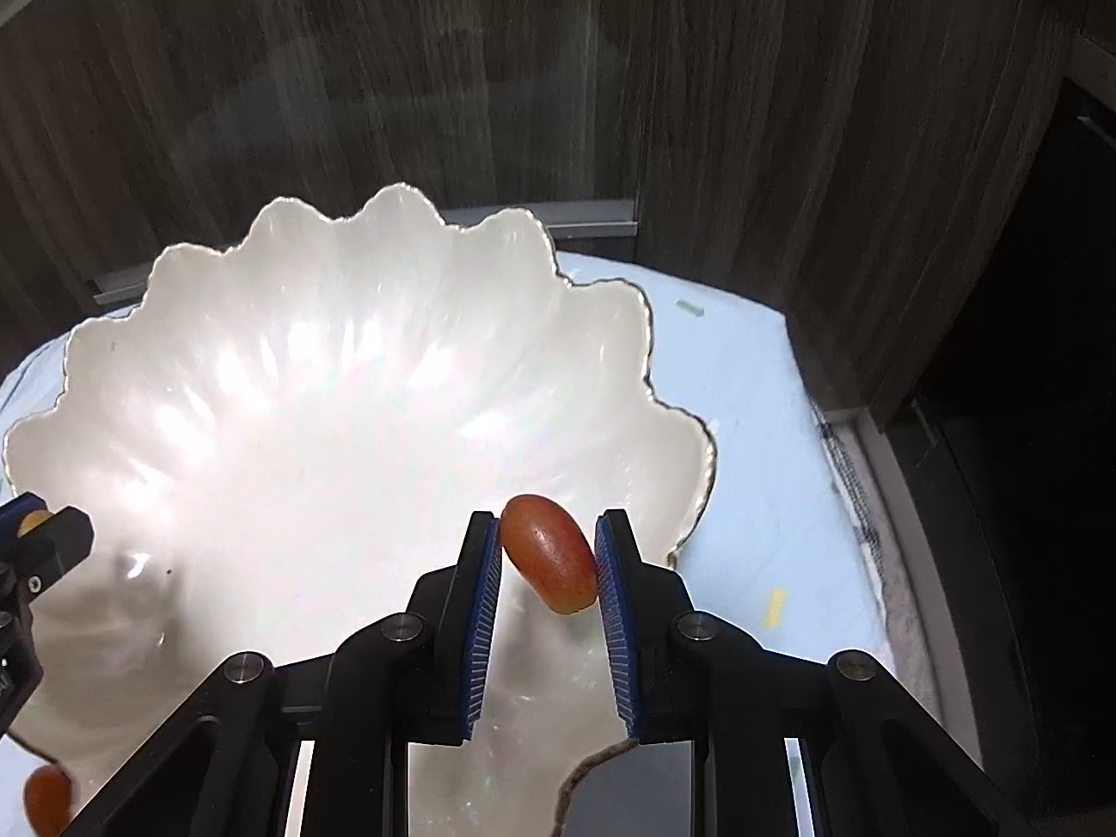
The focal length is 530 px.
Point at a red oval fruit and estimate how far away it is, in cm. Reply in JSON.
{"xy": [546, 546], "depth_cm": 11.0}
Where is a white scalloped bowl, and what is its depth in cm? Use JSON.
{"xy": [288, 438], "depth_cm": 22.1}
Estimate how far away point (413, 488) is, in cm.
20.7
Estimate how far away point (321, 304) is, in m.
0.234
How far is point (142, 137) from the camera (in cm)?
31.0
